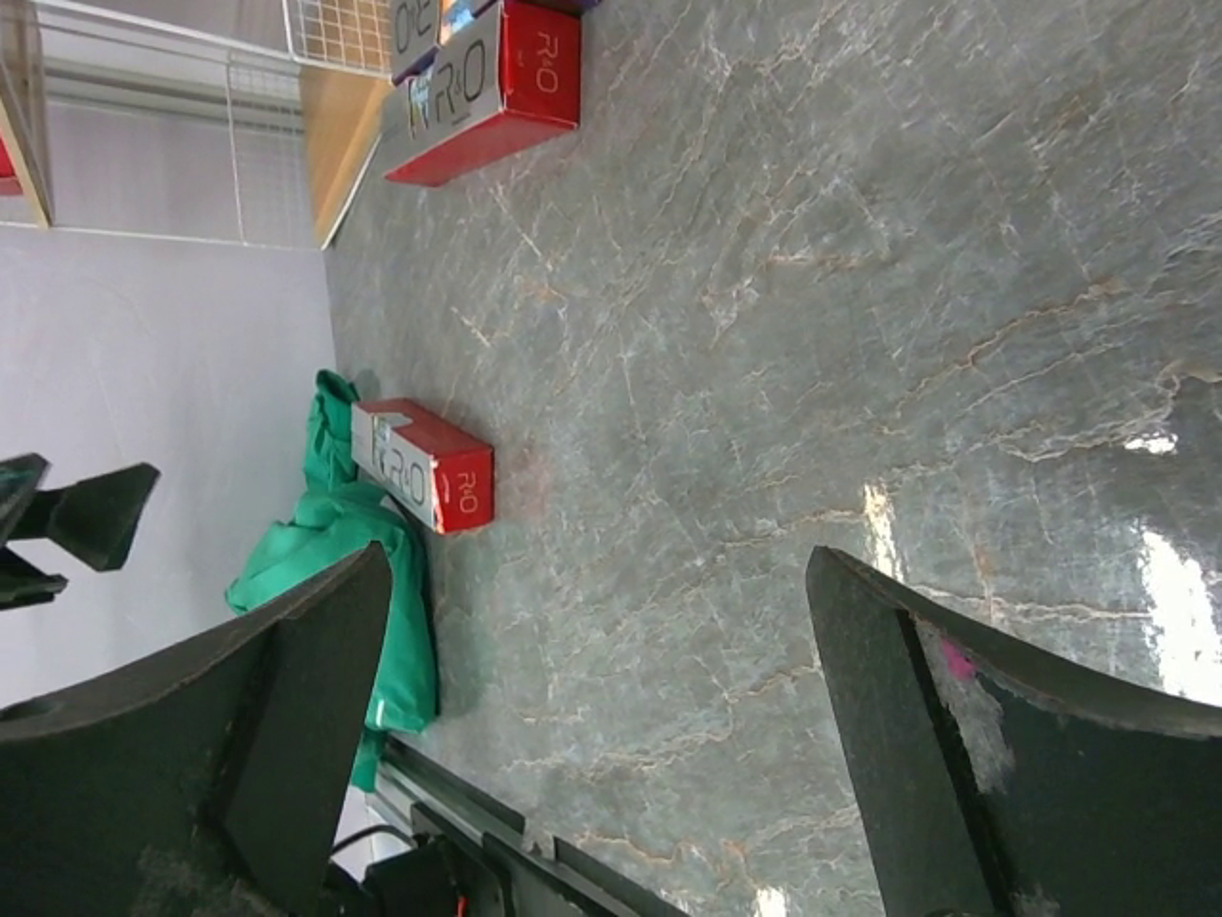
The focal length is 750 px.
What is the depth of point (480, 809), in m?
0.53
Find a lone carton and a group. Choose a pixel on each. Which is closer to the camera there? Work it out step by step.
Lone carton: at (422, 463), depth ≈ 45.1 cm
Group: at (487, 85), depth ≈ 33.4 cm
Compare the depths: 33.4 < 45.1
Answer: group
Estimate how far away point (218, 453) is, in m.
0.78
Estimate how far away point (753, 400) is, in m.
0.27
